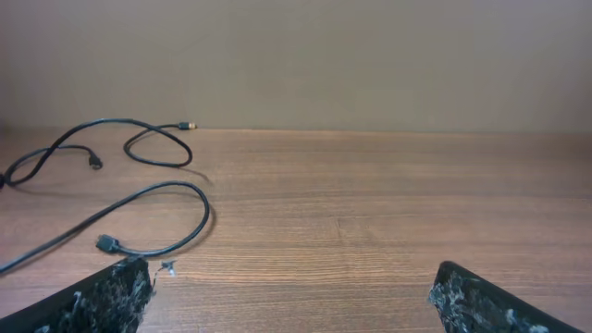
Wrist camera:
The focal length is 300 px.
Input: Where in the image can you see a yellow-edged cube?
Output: Not in this picture.
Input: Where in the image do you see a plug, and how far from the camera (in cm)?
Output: [108, 244], 32.2 centimetres
